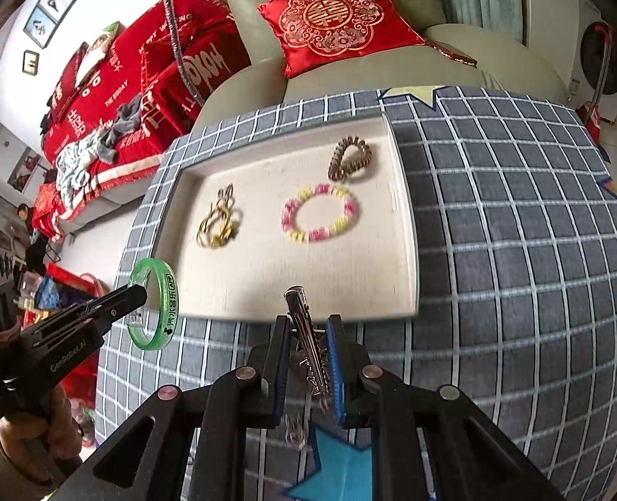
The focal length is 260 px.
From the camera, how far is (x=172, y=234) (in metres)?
0.312

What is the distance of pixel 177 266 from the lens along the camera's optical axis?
11.67 inches

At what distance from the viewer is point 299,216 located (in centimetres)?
25.9

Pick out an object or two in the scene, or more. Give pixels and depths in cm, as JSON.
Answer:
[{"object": "metal hair clip", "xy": [307, 338], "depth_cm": 12.3}]

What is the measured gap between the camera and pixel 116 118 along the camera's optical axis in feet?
3.043

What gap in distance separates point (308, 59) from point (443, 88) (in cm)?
47.2

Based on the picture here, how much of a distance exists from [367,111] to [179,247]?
0.309 m

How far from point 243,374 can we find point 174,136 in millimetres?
967

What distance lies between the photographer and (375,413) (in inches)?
2.34

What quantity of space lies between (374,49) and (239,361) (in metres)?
0.761

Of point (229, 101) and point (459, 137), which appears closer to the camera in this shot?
point (459, 137)

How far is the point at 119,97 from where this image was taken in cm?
110.1

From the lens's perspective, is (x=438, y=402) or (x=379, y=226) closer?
(x=438, y=402)

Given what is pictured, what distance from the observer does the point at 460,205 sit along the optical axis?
0.209m

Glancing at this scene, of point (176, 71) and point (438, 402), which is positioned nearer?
point (438, 402)

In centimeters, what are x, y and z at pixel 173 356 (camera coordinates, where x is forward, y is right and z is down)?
(25.1, -15.7, 12.2)

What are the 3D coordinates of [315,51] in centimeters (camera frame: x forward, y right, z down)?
(55.6, 2.2, -55.7)

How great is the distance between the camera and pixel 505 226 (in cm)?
18.4
